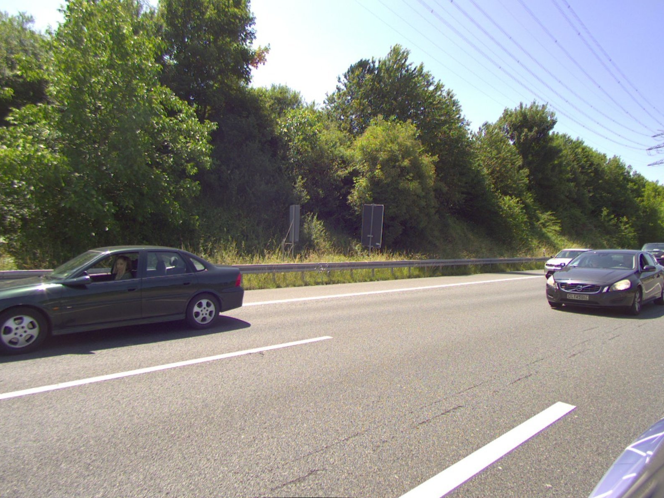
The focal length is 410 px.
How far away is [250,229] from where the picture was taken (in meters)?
19.2

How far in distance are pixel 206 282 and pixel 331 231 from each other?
16.7 meters

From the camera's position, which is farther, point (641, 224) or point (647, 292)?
point (641, 224)

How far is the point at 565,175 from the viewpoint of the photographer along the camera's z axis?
54.5 meters

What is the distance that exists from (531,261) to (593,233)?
30.4 meters

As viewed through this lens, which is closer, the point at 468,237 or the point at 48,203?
the point at 48,203

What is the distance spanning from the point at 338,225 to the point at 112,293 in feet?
62.3

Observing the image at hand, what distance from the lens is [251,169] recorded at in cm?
2157

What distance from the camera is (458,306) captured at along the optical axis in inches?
405

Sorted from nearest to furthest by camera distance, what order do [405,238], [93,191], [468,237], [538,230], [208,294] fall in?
[208,294], [93,191], [405,238], [468,237], [538,230]

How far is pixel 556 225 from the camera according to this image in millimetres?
45200

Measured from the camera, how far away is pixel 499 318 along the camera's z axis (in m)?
8.59

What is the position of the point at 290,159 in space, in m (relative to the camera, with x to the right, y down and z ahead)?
(-2.43, -4.98, 23.62)

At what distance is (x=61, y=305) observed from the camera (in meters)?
5.56

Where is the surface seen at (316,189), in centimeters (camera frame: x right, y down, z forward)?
(-92, -342, 2450)

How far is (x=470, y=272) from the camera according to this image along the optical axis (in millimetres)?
22980

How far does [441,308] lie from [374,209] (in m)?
11.1

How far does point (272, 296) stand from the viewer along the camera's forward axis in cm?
1152

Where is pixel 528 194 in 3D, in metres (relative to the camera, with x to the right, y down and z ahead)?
(20.30, -5.51, 44.01)

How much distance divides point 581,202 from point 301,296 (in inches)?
2307

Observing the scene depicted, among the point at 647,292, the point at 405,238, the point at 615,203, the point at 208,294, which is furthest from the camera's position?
the point at 615,203

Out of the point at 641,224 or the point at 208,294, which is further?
the point at 641,224

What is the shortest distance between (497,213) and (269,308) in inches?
1195
